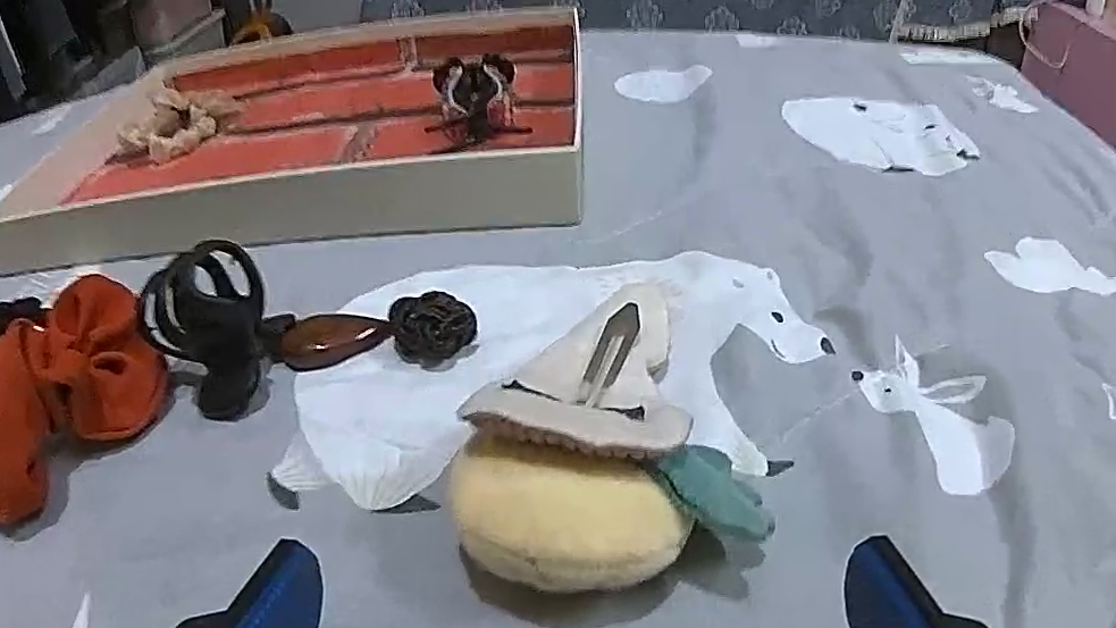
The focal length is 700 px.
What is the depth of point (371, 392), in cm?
21.7
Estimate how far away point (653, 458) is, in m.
0.14
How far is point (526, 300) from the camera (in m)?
0.25
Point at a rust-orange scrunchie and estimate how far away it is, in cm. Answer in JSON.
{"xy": [87, 376], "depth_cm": 18.6}
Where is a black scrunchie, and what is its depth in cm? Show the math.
Position in the image: (435, 325)
Edges: (394, 337), (475, 316)
Apparent size = sqrt((475 - 394)**2 + (337 - 316)**2) = 84 px
Actual size ~ 2.7 cm
Depth = focal length * actual size / apparent size = 700 * 2.7 / 84 = 22.5 cm
